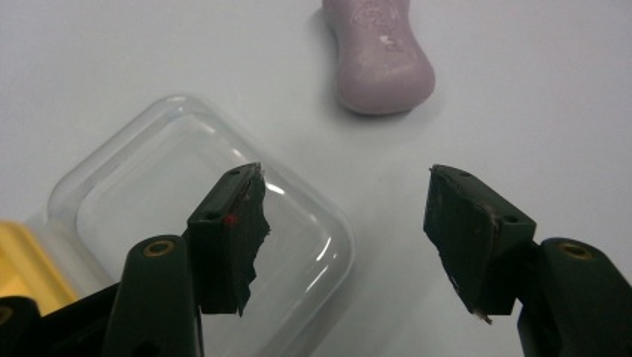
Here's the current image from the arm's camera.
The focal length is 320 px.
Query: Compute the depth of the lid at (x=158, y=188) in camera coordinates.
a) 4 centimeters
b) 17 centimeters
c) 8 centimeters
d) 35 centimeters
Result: b) 17 centimeters
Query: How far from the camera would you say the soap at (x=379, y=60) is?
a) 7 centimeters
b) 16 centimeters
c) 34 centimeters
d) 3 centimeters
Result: b) 16 centimeters
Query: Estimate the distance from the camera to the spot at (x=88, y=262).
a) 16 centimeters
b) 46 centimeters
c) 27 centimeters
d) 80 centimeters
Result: a) 16 centimeters
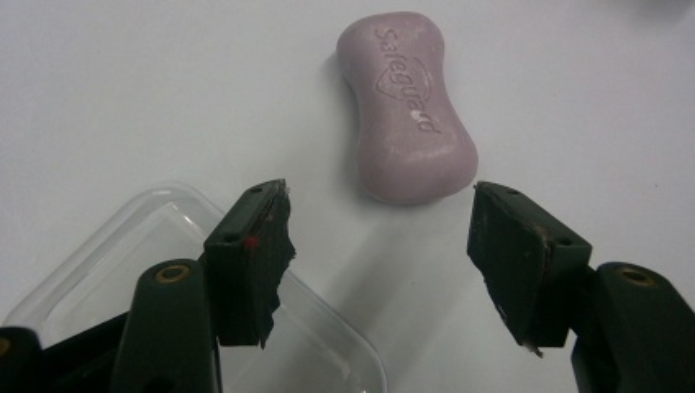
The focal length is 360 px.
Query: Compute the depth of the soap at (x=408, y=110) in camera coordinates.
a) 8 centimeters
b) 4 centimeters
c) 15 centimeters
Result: c) 15 centimeters
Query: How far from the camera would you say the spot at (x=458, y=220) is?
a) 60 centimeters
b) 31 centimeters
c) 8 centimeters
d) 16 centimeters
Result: d) 16 centimeters
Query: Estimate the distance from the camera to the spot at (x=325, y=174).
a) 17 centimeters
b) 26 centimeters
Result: a) 17 centimeters
